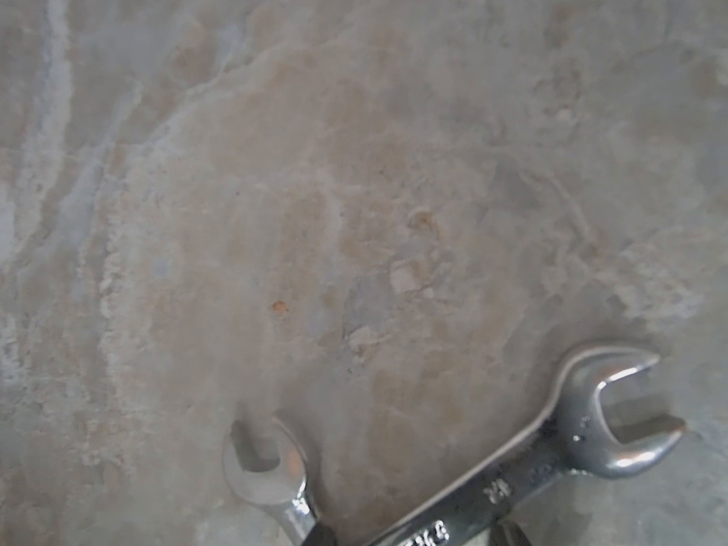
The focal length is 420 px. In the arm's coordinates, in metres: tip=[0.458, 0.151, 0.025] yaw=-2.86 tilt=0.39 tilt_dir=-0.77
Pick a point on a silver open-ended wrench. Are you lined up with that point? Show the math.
Silver open-ended wrench: at (506, 491)
Where the gripper would land: (420, 532)
Gap right in the picture ≈ 0.020 m
Gap up in the picture ≈ 0.010 m
Picture right, in the arm's axes = (cos(yaw), sin(yaw)) = (cos(-2.86), sin(-2.86)) = (-0.961, -0.278)
Picture up, in the arm's axes = (-sin(yaw), cos(yaw)) = (0.278, -0.961)
Move = gap right × picture right + gap up × picture up = 0.020 × (-0.961, -0.278) + 0.010 × (0.278, -0.961) = (-0.016, -0.015) m
Target = tip + move = (0.458, 0.151) + (-0.016, -0.015) = (0.442, 0.136) m
Length of the move = √((-0.016)² + (-0.015)²) = 0.022 m
Lined up (within 0.02 m)? 0.022 ≥ 0.02, so no
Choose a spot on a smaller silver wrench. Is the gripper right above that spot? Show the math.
Smaller silver wrench: at (288, 491)
Where the gripper would land: (420, 532)
Gap right in the picture ≈ -0.035 m
Gap up in the picture ≈ 0.002 m
Picture right, in the arm's axes = (cos(yaw), sin(yaw)) = (cos(-2.86), sin(-2.86)) = (-0.961, -0.278)
Picture up, in the arm's axes = (-sin(yaw), cos(yaw)) = (0.278, -0.961)
Move = gap right × picture right + gap up × picture up = -0.035 × (-0.961, -0.278) + 0.002 × (0.278, -0.961) = (0.034, 0.008) m
Target = tip + move = (0.458, 0.151) + (0.034, 0.008) = (0.492, 0.159) m
Length of the move = √(0.034² + 0.008²) = 0.035 m
Lined up (within 0.02 m)? 0.035 ≥ 0.02, so no
